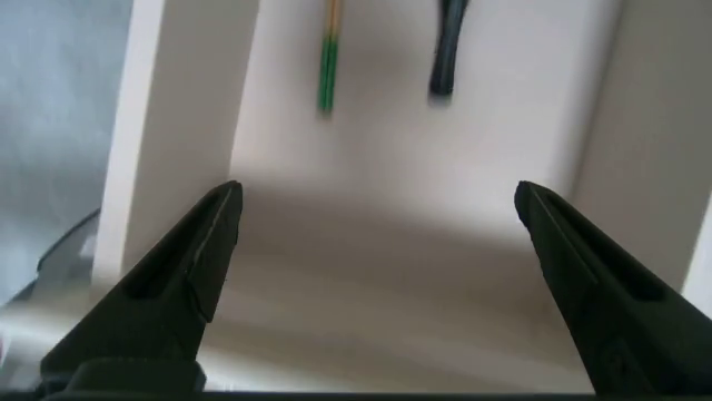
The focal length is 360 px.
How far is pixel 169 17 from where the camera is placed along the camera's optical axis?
218 millimetres

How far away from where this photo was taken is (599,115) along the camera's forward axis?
321 mm

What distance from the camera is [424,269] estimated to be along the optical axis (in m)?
0.37

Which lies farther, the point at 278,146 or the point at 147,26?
the point at 278,146

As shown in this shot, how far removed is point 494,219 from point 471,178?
4.8 centimetres

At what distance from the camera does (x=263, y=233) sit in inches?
14.88

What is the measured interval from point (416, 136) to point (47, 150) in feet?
2.74

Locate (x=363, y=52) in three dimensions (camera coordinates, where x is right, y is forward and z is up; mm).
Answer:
(8, 356, 144)

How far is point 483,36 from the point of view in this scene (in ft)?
1.14

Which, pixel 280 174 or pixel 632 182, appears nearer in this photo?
pixel 632 182

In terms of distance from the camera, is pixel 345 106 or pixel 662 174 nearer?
pixel 662 174

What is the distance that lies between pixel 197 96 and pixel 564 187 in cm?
33.7

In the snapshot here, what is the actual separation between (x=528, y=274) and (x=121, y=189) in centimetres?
36.3

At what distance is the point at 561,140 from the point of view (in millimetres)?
355

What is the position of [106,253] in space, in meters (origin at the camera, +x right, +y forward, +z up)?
(-0.156, 0.226, -0.034)

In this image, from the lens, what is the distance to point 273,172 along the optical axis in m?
0.37

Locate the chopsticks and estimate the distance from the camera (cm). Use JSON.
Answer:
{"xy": [329, 67], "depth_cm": 35.3}

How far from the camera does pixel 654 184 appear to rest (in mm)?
239
